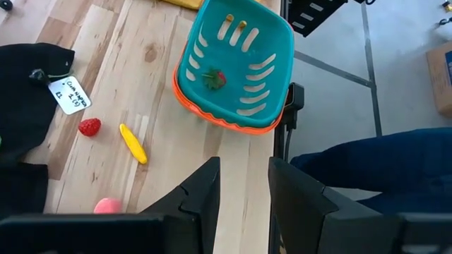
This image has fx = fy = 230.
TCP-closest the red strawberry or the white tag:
The red strawberry
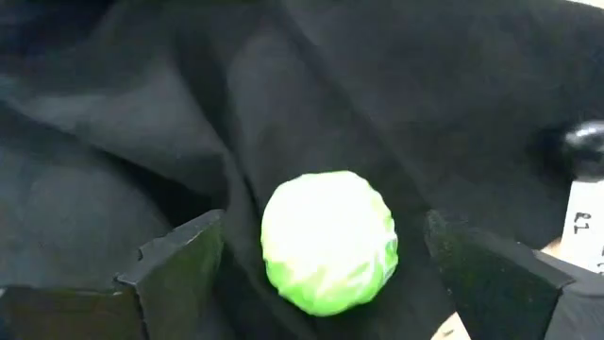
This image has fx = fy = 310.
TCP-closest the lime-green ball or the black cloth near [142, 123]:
The lime-green ball
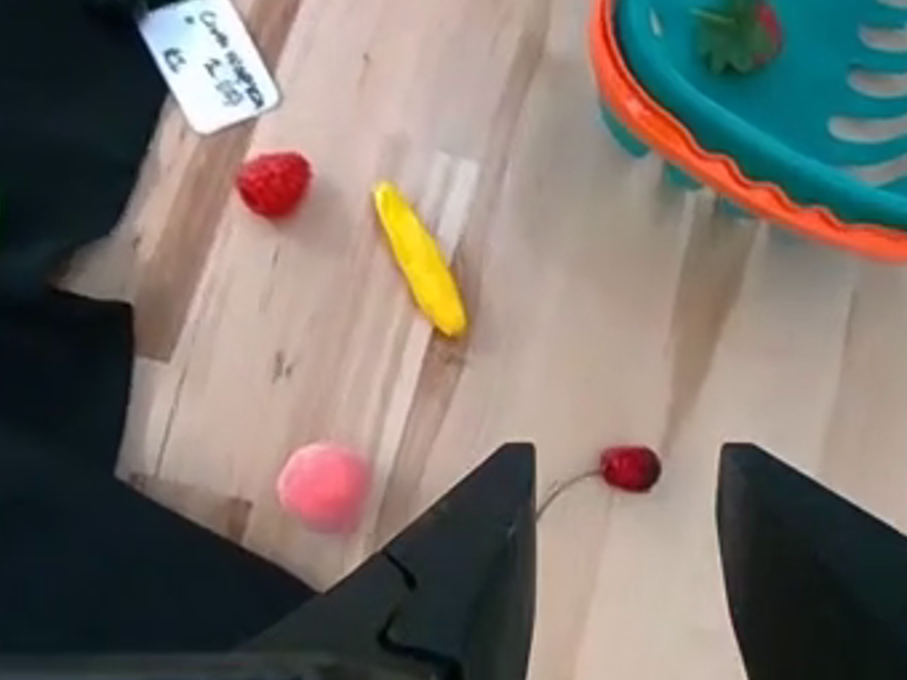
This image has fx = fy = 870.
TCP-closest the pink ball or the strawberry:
The pink ball
